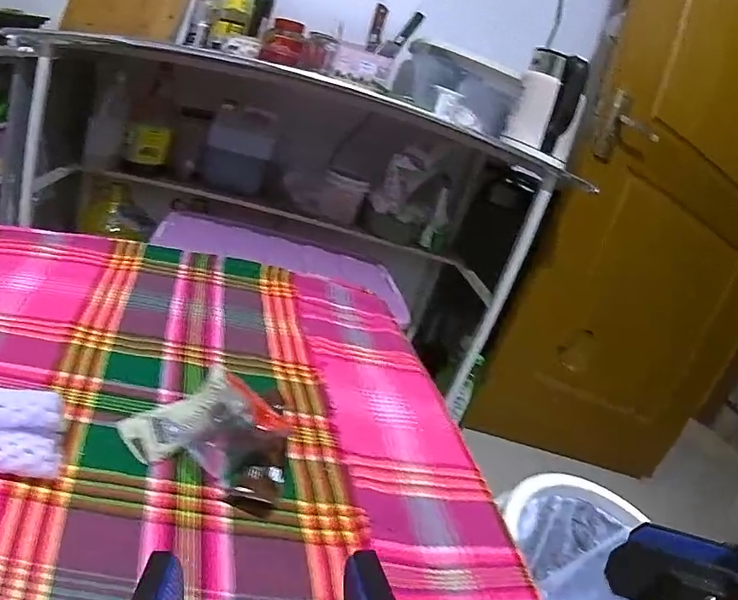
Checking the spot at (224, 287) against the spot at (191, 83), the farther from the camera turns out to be the spot at (191, 83).
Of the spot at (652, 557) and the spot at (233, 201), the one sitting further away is the spot at (233, 201).
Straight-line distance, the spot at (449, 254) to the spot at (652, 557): 126.9 centimeters.
